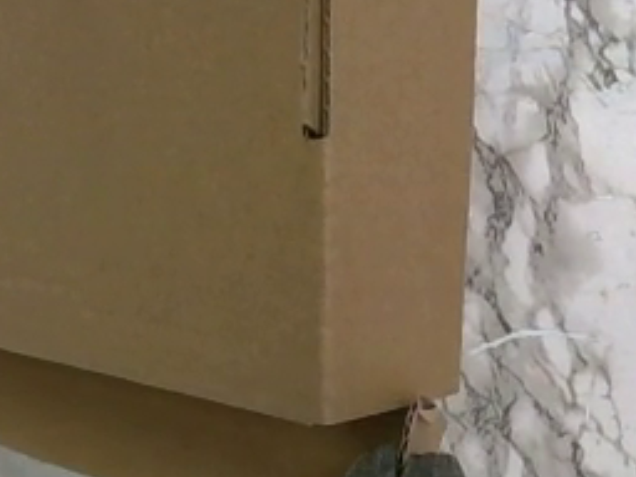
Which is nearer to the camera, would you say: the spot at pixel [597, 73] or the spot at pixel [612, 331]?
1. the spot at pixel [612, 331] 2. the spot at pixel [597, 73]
1.
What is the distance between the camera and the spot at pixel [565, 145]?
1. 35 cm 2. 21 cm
1.
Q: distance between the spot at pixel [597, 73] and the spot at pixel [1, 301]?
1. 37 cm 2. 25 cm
2.
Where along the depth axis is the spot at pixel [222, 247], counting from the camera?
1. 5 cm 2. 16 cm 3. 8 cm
2.
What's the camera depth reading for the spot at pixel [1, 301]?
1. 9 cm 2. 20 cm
2.
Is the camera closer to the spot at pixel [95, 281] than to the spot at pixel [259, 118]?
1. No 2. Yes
1.
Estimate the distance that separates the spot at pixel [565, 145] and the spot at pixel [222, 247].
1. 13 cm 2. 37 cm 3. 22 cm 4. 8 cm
3.
